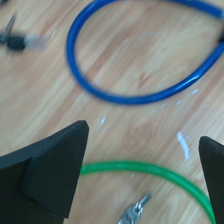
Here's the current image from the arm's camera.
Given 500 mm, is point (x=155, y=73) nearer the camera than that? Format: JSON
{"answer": true}
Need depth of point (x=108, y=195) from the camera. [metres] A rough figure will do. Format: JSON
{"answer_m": 0.24}
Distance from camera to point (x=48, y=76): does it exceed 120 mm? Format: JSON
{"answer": true}
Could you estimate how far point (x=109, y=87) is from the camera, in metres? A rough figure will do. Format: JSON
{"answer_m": 0.27}
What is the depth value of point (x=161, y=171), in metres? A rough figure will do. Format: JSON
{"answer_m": 0.23}
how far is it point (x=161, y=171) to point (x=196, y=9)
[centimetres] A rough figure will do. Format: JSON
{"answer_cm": 23}
